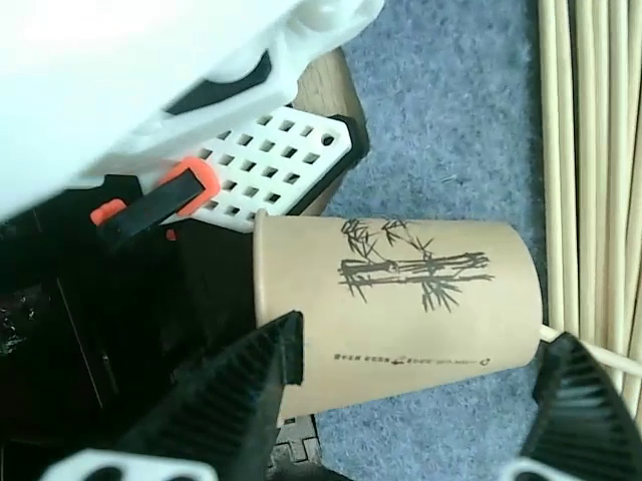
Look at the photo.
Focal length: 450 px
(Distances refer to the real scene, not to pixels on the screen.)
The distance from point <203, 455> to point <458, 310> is 89 mm.
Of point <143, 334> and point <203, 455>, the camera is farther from point <143, 334>.
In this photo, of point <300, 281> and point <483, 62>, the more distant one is point <483, 62>.
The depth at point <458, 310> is 142 mm.
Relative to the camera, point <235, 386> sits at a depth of 98 mm.
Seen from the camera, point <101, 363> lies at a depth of 204 mm.
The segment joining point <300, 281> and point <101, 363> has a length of 122 mm.
